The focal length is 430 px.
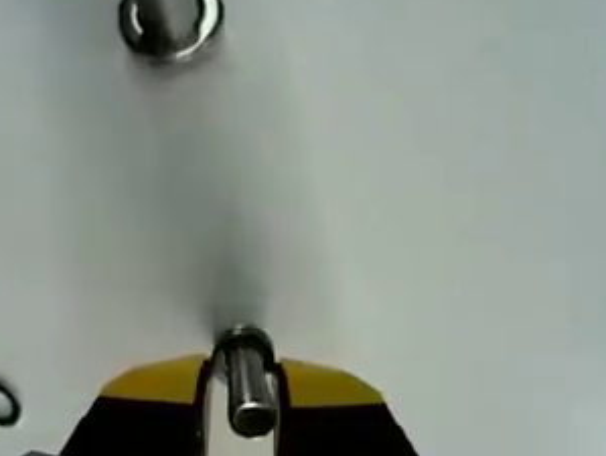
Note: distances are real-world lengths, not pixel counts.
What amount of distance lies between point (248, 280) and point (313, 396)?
2.14 inches

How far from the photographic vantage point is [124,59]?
134 mm

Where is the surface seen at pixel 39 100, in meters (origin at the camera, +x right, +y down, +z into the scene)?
(-0.093, -0.045, 0.128)

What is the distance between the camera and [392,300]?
144mm

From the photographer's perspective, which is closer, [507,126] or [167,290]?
[167,290]

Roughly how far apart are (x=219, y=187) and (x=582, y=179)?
15.5cm

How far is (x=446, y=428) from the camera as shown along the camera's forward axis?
0.146 metres

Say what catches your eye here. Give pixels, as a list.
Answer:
- small bolt (246,377)

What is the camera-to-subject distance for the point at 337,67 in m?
0.146

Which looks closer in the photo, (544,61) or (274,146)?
(274,146)

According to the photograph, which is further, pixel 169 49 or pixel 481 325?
pixel 481 325

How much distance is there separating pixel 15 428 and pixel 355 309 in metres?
0.130

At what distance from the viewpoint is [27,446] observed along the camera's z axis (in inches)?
4.73

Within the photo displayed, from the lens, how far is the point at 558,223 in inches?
6.23

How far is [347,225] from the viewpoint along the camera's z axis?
143mm

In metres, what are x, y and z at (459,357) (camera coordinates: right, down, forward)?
(0.059, 0.048, 0.148)

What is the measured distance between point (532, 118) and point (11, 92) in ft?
0.679

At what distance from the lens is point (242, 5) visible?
14.1 centimetres
